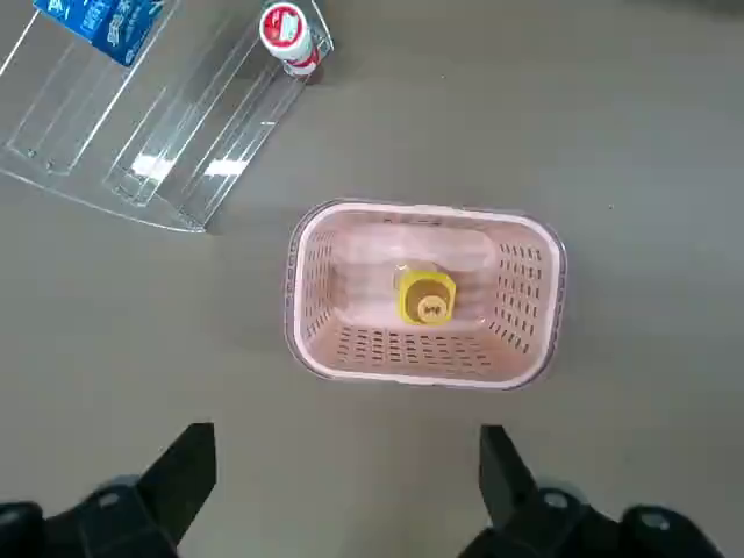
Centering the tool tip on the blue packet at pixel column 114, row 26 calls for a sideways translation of 9 in to the left.
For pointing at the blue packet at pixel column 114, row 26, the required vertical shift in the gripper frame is up.
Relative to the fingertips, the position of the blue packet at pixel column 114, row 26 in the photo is higher.
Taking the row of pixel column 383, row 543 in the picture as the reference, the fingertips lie above it.
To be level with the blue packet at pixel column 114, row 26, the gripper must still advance 10 in.
